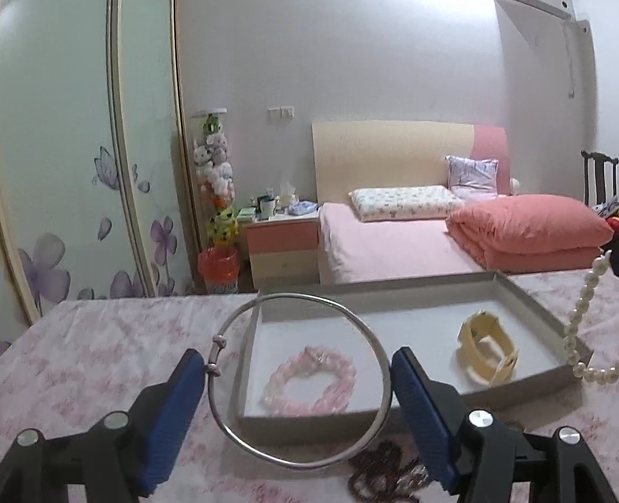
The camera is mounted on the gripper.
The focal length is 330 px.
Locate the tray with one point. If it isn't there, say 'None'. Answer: (538, 321)
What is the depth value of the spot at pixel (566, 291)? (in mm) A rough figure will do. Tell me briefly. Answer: The spot at pixel (566, 291) sits about 398 millimetres away.
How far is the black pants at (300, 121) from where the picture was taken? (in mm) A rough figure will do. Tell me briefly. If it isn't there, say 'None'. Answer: None
